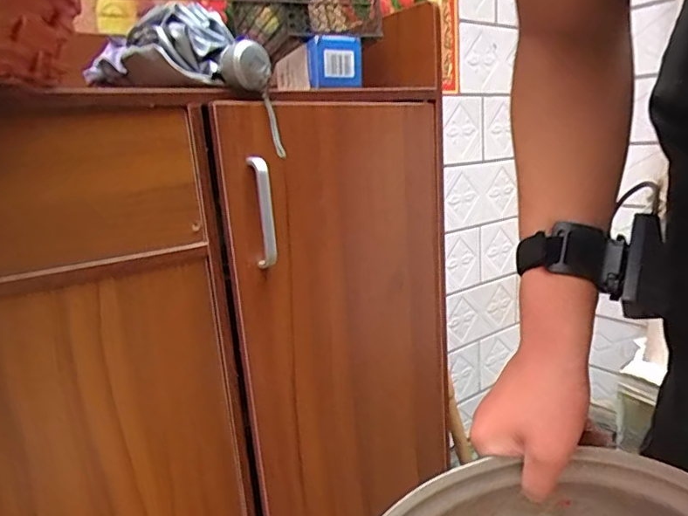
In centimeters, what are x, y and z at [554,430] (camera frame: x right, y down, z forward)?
(13.8, 11.3, 32.2)

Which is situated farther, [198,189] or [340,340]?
[340,340]

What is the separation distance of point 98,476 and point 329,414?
0.802 feet

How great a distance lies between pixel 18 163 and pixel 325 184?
263 mm

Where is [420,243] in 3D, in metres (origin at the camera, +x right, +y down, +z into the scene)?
(0.097, -0.018, 0.636)

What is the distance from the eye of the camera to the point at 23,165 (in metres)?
0.41

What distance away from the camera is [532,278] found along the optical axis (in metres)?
0.35

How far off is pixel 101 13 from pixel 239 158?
1.328 ft

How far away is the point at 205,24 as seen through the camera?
0.47m

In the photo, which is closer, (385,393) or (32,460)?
(32,460)

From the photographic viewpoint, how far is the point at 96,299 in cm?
43.2

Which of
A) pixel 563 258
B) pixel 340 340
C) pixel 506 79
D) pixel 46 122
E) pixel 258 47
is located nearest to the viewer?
pixel 563 258

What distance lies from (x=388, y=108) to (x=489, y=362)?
86.8cm

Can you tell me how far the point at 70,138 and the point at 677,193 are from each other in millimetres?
496

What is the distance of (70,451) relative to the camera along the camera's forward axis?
0.46m

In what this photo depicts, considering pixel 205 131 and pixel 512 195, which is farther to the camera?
pixel 512 195

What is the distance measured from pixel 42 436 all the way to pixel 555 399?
16.45 inches

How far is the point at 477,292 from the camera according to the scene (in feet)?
3.92

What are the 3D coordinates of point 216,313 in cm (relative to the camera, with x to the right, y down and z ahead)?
(-12.3, 5.5, 49.9)

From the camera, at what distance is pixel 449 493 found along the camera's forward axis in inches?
13.95

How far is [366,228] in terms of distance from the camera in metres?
0.58

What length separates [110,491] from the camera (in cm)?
49.1

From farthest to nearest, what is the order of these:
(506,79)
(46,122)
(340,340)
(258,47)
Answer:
(506,79), (340,340), (258,47), (46,122)
